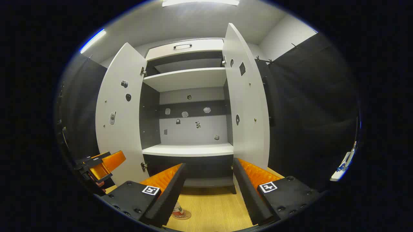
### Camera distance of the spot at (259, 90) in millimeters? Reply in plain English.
The spot at (259, 90) sits 204 millimetres from the camera.

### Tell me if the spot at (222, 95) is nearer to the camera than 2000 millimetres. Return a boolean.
True

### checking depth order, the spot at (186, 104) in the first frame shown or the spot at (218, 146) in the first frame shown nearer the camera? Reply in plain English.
Comparing the spot at (186, 104) in the first frame shown and the spot at (218, 146) in the first frame shown, the smaller distance from the camera belongs to the spot at (218, 146) in the first frame shown.

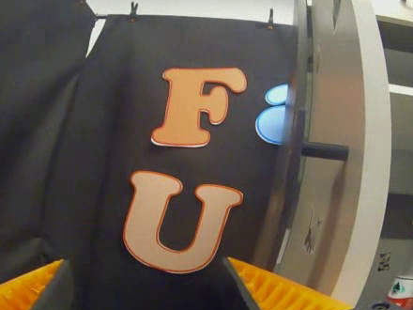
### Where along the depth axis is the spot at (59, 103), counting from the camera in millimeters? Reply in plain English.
The z-distance from the camera to the spot at (59, 103) is 882 millimetres.

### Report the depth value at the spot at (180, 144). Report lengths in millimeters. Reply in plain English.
From the viewpoint of this photo, the spot at (180, 144) is 918 millimetres away.

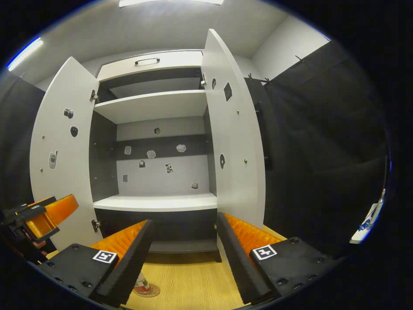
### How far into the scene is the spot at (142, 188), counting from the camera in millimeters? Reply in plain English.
The depth of the spot at (142, 188) is 703 millimetres.

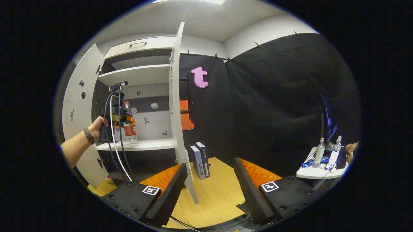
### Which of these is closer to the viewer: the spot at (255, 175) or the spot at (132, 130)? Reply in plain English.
Of the spot at (255, 175) and the spot at (132, 130), the lower depth value goes to the spot at (255, 175).

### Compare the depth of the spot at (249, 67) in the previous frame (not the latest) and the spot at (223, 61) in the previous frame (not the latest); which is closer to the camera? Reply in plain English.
Of the spot at (249, 67) in the previous frame (not the latest) and the spot at (223, 61) in the previous frame (not the latest), the camera is closer to the spot at (223, 61) in the previous frame (not the latest).

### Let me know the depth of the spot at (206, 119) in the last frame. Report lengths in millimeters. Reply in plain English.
In camera coordinates, the spot at (206, 119) in the last frame has a depth of 1056 millimetres.

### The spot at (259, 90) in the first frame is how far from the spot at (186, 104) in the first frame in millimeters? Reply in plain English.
The 3D distance between the spot at (186, 104) in the first frame and the spot at (259, 90) in the first frame comes to 632 millimetres.

